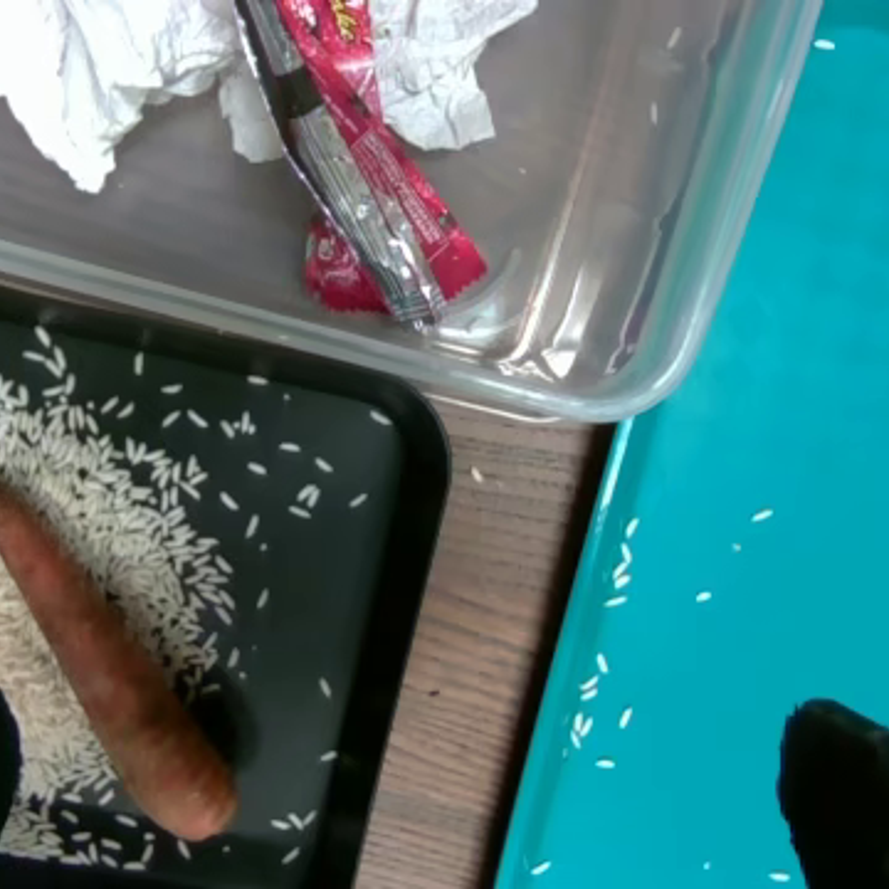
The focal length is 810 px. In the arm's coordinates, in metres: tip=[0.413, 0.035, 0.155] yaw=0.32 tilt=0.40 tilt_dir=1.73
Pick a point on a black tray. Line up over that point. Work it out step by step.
Black tray: pixel (354, 544)
Going straight down, the gripper lands at: (366, 521)
Error right in the picture ≈ -0.004 m
Error up in the picture ≈ -0.007 m
Picture right, in the arm's axes = (cos(yaw), sin(yaw)) = (cos(0.32), sin(0.32)) = (0.949, 0.315)
Picture up, in the arm's axes = (-sin(yaw), cos(yaw)) = (-0.315, 0.949)
Move = error right * picture right + error up * picture up = -0.004 * (0.949, 0.315) + (-0.007) * (-0.315, 0.949) = (-0.002, -0.008) m
Goal = tip + move = (0.413, 0.035) + (-0.002, -0.008) = (0.411, 0.027) m
Distance to move = sqrt((-0.002)^2 + (-0.008)^2) = 0.008 m
Already lined up (within 0.02 m)? 0.008 < 0.02, so yes
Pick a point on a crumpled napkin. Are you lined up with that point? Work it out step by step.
Crumpled napkin: pixel (82, 62)
Going straight down, the gripper lands at: (366, 521)
Error right in the picture ≈ -0.073 m
Error up in the picture ≈ 0.122 m
Picture right, in the arm's axes = (cos(yaw), sin(yaw)) = (cos(0.32), sin(0.32)) = (0.949, 0.315)
Picture up, in the arm's axes = (-sin(yaw), cos(yaw)) = (-0.315, 0.949)
Move = error right * picture right + error up * picture up = -0.073 * (0.949, 0.315) + 0.122 * (-0.315, 0.949) = (-0.108, 0.093) m
Goal = tip + move = (0.413, 0.035) + (-0.108, 0.093) = (0.305, 0.128) m
Distance to move = sqrt((-0.108)^2 + 0.093^2) = 0.143 m
Lined up (within 0.02 m)? 0.143 >= 0.02, so no
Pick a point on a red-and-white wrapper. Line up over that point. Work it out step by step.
Red-and-white wrapper: pixel (364, 208)
Going straight down, the gripper lands at: (366, 521)
Error right in the picture ≈ -0.003 m
Error up in the picture ≈ 0.087 m
Picture right, in the arm's axes = (cos(yaw), sin(yaw)) = (cos(0.32), sin(0.32)) = (0.949, 0.315)
Picture up, in the arm's axes = (-sin(yaw), cos(yaw)) = (-0.315, 0.949)
Move = error right * picture right + error up * picture up = -0.003 * (0.949, 0.315) + 0.087 * (-0.315, 0.949) = (-0.030, 0.082) m
Goal = tip + move = (0.413, 0.035) + (-0.030, 0.082) = (0.383, 0.117) m
Distance to move = sqrt((-0.030)^2 + 0.082^2) = 0.087 m
Already lined up (within 0.02 m)? 0.087 >= 0.02, so no
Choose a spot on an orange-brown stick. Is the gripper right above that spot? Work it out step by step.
Orange-brown stick: pixel (92, 653)
Going straight down, the gripper lands at: (366, 521)
Error right in the picture ≈ -0.079 m
Error up in the picture ≈ -0.034 m
Picture right, in the arm's axes = (cos(yaw), sin(yaw)) = (cos(0.32), sin(0.32)) = (0.949, 0.315)
Picture up, in the arm's axes = (-sin(yaw), cos(yaw)) = (-0.315, 0.949)
Move = error right * picture right + error up * picture up = -0.079 * (0.949, 0.315) + (-0.034) * (-0.315, 0.949) = (-0.064, -0.057) m
Goal = tip + move = (0.413, 0.035) + (-0.064, -0.057) = (0.349, -0.022) m
Distance to move = sqrt((-0.064)^2 + (-0.057)^2) = 0.086 m
Lined up (within 0.02 m)? 0.086 >= 0.02, so no
